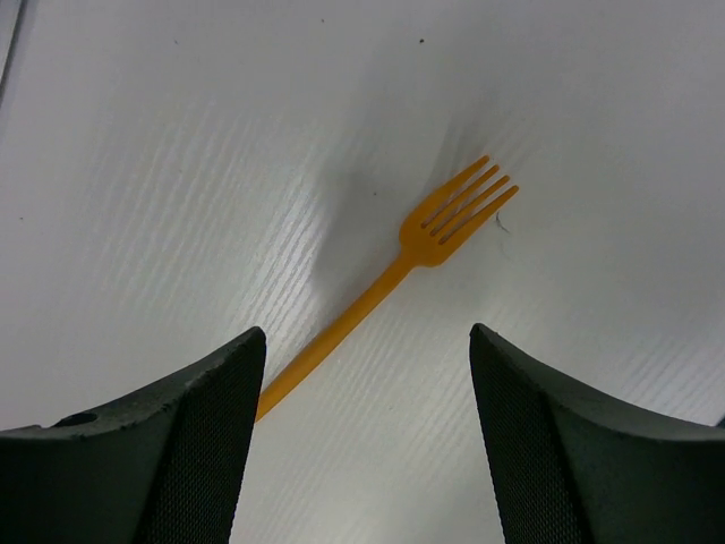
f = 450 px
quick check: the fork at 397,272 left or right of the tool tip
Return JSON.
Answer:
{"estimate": "right"}
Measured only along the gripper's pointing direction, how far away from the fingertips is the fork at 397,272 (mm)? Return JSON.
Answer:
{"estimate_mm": 35}
